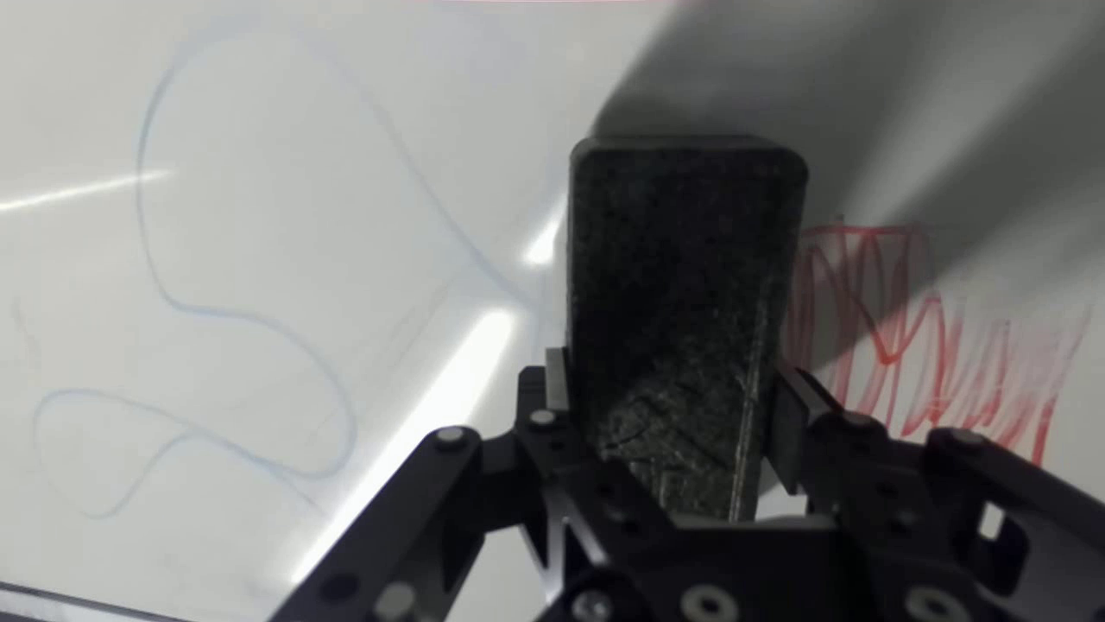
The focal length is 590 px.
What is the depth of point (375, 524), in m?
0.10
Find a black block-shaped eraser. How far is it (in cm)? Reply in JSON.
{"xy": [681, 284], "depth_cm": 13.5}
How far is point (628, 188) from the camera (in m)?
0.13
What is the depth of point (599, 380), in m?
0.14
